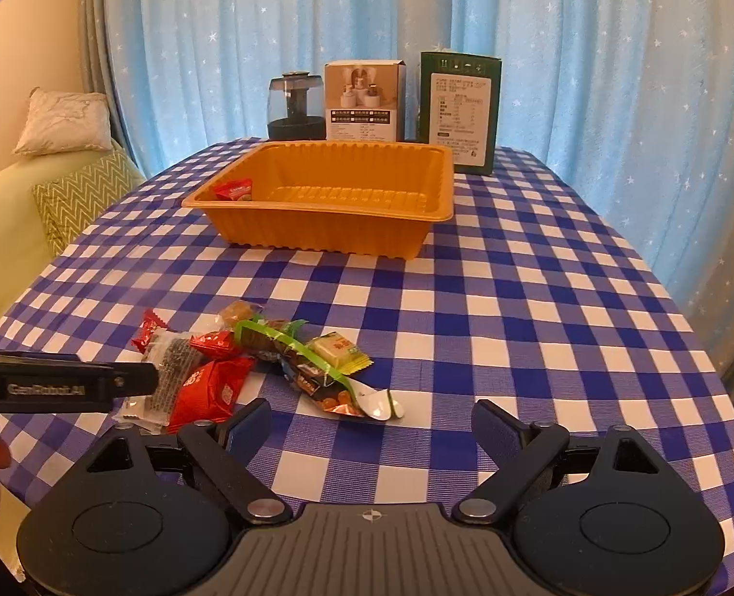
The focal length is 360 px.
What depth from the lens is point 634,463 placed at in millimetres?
64

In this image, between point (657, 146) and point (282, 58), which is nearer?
point (657, 146)

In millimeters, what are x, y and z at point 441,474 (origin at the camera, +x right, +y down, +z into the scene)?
(41, 97, 179)

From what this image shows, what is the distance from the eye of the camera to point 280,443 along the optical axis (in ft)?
0.647

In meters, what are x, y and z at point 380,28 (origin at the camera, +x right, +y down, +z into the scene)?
(0.034, -0.730, 0.774)

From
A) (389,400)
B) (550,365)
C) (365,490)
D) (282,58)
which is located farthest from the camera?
(282,58)

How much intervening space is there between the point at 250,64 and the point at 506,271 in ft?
3.367

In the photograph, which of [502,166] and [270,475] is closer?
[270,475]

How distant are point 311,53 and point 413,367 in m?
0.942

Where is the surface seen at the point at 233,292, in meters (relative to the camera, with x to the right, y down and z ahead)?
(-0.123, -0.006, 0.317)

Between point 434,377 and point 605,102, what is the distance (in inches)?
32.74

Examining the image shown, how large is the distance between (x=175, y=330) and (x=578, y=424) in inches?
12.51

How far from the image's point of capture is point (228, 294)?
1.034 ft

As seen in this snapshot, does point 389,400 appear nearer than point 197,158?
Yes

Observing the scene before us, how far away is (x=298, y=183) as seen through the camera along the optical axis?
50.1cm

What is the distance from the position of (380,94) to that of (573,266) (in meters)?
0.445

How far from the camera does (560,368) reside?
0.776 feet

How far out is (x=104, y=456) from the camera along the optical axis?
0.063m

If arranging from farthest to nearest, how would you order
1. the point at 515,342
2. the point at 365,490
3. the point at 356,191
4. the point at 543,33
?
the point at 543,33 → the point at 356,191 → the point at 515,342 → the point at 365,490

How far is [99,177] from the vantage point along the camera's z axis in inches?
39.77

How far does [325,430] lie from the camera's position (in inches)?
8.04

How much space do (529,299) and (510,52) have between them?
67.8 cm

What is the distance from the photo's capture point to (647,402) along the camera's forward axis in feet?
0.660
